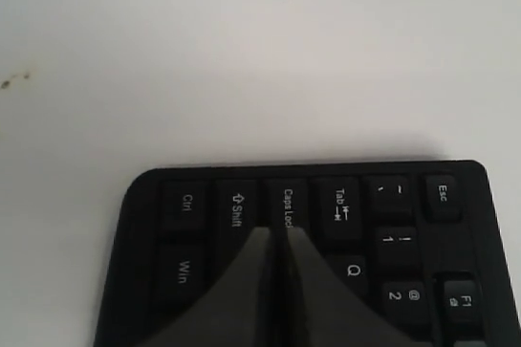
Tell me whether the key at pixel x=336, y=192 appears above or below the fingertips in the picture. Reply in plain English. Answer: The key at pixel x=336, y=192 appears above the fingertips in the picture.
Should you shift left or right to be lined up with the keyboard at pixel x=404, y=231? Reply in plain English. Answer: In this image, the keyboard at pixel x=404, y=231 sits on the gripper's right.
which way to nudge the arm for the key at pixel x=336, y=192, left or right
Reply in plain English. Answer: To reach the key at pixel x=336, y=192, the hand has to go right.
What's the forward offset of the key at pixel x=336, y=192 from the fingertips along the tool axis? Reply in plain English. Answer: The forward distance from the fingertips along the approach axis to the key at pixel x=336, y=192 is 5.6 cm.
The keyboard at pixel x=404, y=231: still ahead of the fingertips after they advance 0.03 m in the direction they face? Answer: yes
